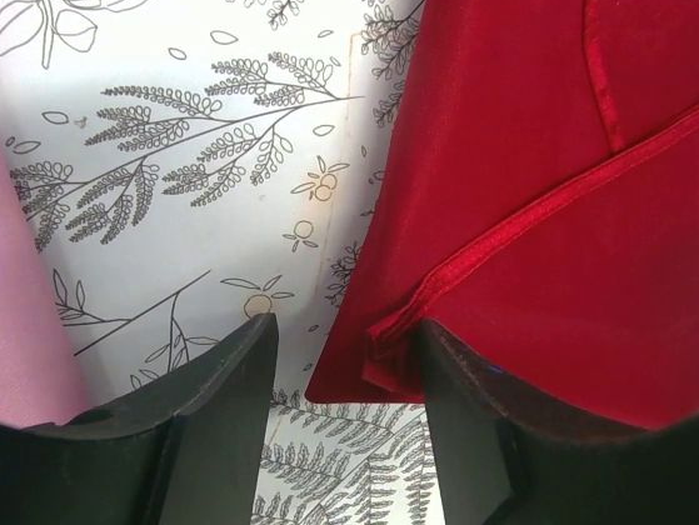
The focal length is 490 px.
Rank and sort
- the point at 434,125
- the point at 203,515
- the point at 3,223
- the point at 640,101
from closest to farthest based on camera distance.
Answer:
the point at 203,515 < the point at 3,223 < the point at 434,125 < the point at 640,101

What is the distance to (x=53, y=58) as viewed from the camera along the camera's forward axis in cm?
12.0

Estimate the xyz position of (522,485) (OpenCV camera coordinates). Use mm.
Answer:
(22, 28, 61)

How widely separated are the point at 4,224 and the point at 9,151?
0.02 metres

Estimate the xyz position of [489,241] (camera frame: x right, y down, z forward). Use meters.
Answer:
(0.049, -0.007, 0.171)

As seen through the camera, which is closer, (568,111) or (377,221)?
(377,221)

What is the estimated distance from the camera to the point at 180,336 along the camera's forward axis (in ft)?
0.47

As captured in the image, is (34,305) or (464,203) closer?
(34,305)

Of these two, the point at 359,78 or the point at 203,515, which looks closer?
the point at 203,515

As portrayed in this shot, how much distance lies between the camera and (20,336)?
0.403 ft

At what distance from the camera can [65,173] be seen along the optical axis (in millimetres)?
125

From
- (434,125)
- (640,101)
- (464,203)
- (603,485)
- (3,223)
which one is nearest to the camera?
(603,485)

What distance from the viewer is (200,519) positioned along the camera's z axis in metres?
0.08

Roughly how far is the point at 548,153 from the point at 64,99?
0.15 meters

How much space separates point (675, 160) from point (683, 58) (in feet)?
0.13

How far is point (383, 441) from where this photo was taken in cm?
17.9

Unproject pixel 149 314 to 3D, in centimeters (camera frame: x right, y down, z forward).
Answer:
(-5.7, 1.5, 14.0)

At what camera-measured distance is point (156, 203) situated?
0.14 metres

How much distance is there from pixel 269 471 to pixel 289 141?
0.355ft

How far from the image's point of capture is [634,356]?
0.21 m

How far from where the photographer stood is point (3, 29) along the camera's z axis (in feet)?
0.38

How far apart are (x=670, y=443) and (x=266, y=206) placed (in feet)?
0.40

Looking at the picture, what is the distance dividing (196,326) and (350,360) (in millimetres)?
47
